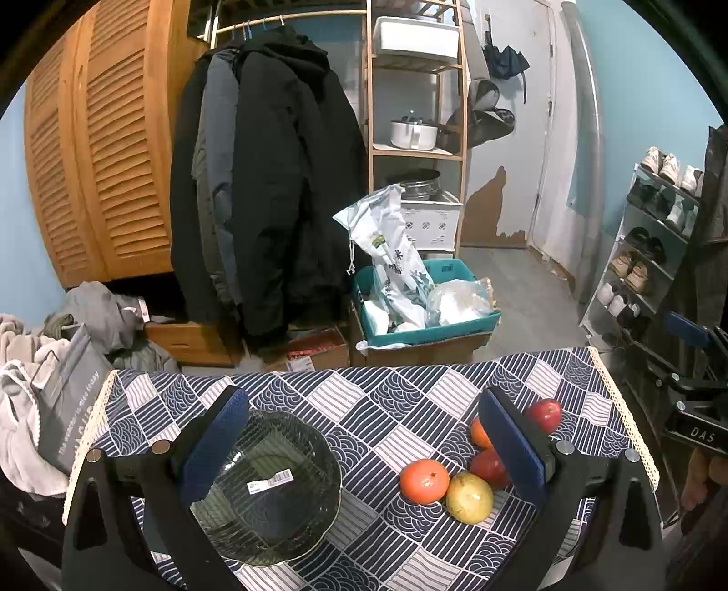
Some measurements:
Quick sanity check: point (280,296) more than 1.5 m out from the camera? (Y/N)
N

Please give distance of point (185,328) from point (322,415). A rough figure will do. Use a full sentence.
As the crow flies, point (185,328) to point (322,415) is 0.66 m.

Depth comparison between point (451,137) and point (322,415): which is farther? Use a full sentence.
For point (451,137) versus point (322,415), the deeper object is point (451,137).

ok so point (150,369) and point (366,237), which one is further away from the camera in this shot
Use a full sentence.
Measured from the camera, the farther of point (150,369) and point (366,237) is point (150,369).

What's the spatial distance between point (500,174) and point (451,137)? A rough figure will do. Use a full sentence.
The actual distance between point (500,174) and point (451,137) is close to 0.94 m.

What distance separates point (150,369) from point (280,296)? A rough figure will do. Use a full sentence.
As the crow flies, point (150,369) to point (280,296) is 0.57 m.

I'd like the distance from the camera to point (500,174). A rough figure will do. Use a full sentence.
The depth of point (500,174) is 1.46 m.

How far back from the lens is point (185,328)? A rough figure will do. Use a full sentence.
Point (185,328) has a depth from the camera of 0.80 m.

